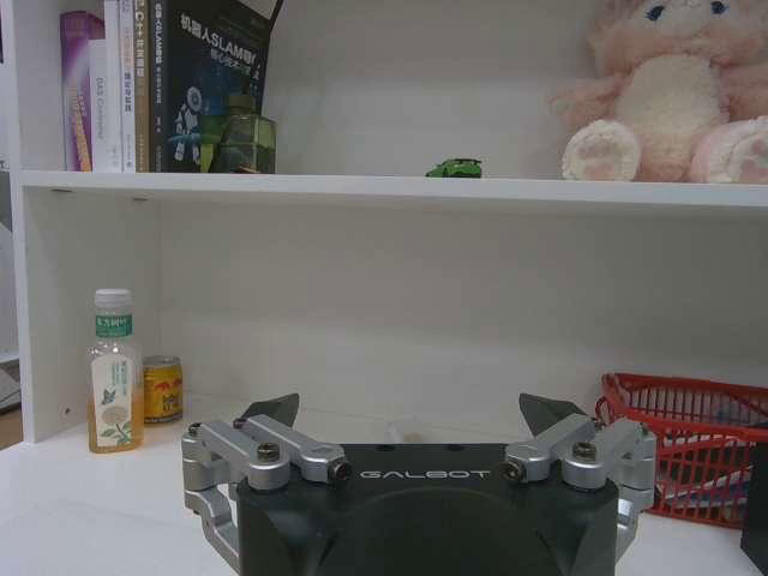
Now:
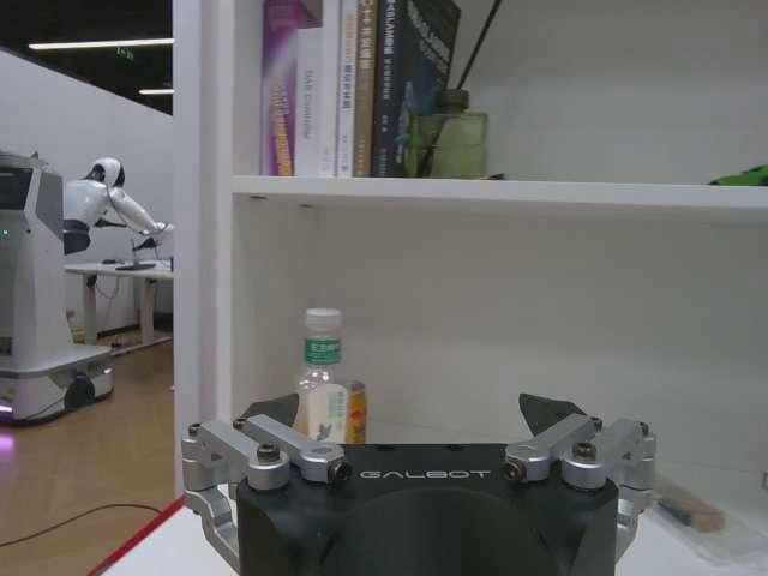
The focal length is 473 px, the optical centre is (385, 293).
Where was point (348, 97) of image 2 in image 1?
[129, 101]
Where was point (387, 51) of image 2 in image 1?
[157, 60]
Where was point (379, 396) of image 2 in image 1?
[219, 373]
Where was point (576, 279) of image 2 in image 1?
[377, 264]
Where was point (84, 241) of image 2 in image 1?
hidden
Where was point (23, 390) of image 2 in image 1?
out of view
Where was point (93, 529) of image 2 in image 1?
hidden
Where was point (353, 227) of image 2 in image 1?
[190, 218]
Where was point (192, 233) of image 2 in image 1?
hidden
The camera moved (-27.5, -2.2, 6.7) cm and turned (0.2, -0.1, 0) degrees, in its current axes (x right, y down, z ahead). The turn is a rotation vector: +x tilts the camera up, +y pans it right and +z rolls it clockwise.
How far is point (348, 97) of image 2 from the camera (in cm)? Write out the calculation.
In image 1: (129, 101)
Lens distortion: small
Without the rotation = (129, 101) rotated by (-0.2, 0.1, 0) degrees = (130, 103)
Shift in x = 130 - 348 = -218 px
Pixels from centre = 130 - 385 = -255 px
Depth = (focal length * move right - pixels from centre * move ahead) / shift = (473 * (-27.5) - (-255) * 6.7) / (-218) = (-13007.5 - (-1708.5)) / (-218) = -11299 / (-218) = 51.8 cm
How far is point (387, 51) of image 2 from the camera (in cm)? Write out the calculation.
In image 1: (157, 60)
Lens distortion: small
Without the rotation = (157, 60) rotated by (-0.2, 0.1, 0) degrees = (158, 62)
Shift in x = 158 - 387 = -229 px
Pixels from centre = 158 - 385 = -227 px
Depth = (focal length * move right - pixels from centre * move ahead) / shift = (473 * (-27.5) - (-227) * 6.7) / (-229) = (-13007.5 - (-1520.9)) / (-229) = -11486.6 / (-229) = 50.2 cm
